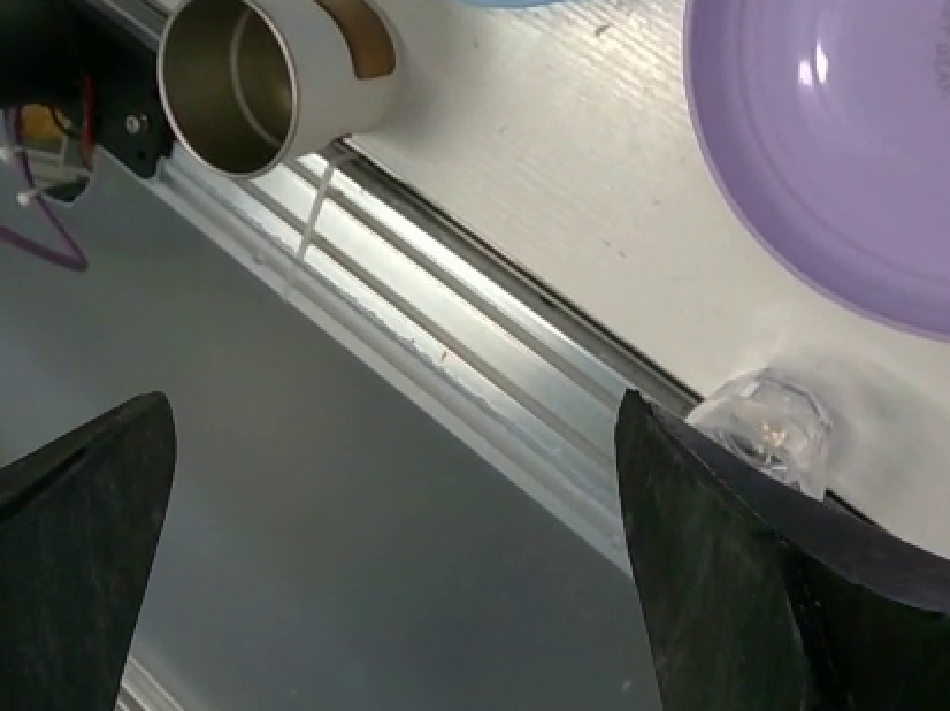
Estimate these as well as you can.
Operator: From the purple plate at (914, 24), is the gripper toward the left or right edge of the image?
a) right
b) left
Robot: b)
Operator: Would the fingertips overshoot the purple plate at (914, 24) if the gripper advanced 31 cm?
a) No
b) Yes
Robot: b)
